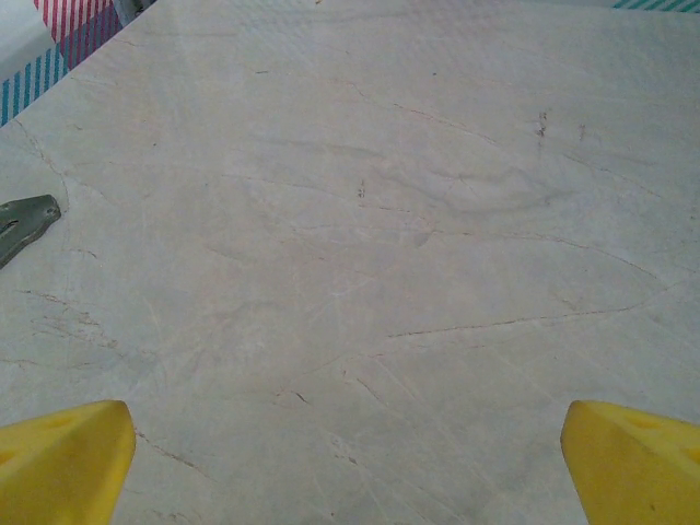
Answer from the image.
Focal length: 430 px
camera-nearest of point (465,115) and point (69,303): point (69,303)
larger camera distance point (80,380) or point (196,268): point (196,268)
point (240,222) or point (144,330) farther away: point (240,222)
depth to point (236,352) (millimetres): 161
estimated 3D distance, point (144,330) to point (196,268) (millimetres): 34
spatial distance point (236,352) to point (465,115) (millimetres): 191
